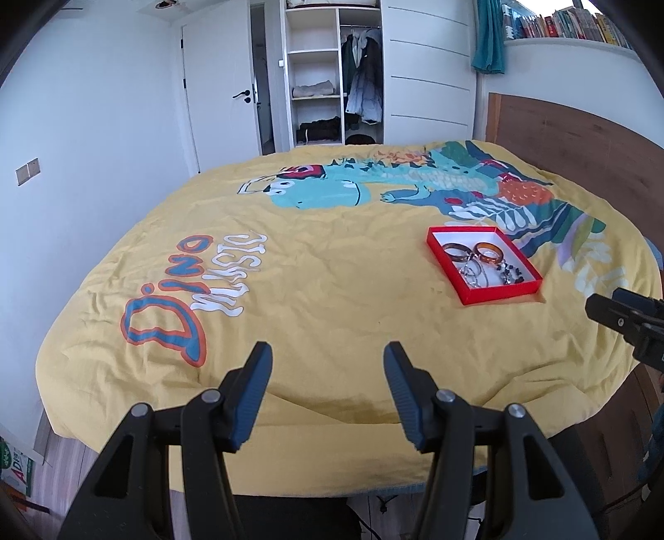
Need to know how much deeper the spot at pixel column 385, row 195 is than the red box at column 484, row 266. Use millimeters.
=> roughly 276 millimeters
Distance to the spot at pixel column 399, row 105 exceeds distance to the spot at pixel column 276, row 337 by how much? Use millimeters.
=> roughly 1064 millimeters
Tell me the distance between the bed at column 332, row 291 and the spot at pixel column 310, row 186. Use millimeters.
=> roughly 534 millimeters
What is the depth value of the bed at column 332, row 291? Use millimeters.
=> roughly 440 millimeters
